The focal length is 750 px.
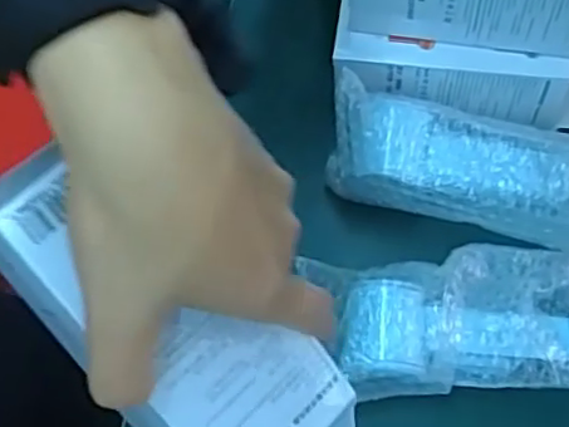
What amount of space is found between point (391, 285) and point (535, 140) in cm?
13.9

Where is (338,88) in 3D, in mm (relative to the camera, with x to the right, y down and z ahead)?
(36, -84, 506)

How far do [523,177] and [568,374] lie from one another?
0.13m

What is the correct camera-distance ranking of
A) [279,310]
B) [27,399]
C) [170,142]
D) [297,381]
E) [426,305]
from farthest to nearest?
1. [27,399]
2. [426,305]
3. [297,381]
4. [279,310]
5. [170,142]

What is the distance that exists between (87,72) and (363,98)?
0.30 m

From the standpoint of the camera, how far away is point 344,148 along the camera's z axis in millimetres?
510

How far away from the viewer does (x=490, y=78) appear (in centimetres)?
51.2

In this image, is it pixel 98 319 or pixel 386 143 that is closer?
pixel 98 319

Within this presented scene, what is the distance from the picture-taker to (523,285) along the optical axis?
1.566 ft

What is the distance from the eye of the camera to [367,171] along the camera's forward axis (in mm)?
503

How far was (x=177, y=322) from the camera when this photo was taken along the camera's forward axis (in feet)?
0.98

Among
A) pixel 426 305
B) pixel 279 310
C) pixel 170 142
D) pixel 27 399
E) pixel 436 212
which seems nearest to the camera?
pixel 170 142

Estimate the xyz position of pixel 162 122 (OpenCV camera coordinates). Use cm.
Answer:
(-3.7, -2.8, 23.3)

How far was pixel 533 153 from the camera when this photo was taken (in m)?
0.49

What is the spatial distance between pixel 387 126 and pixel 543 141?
0.10m

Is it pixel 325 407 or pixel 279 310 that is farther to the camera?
pixel 325 407

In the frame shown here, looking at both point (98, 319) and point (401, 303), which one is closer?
point (98, 319)

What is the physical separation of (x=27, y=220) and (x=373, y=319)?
9.63 inches

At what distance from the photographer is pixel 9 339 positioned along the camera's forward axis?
618 mm

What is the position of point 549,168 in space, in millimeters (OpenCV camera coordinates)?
(170, -29, 479)

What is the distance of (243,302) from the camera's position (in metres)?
0.28

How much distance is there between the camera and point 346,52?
52.8 centimetres

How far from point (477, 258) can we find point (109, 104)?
322mm
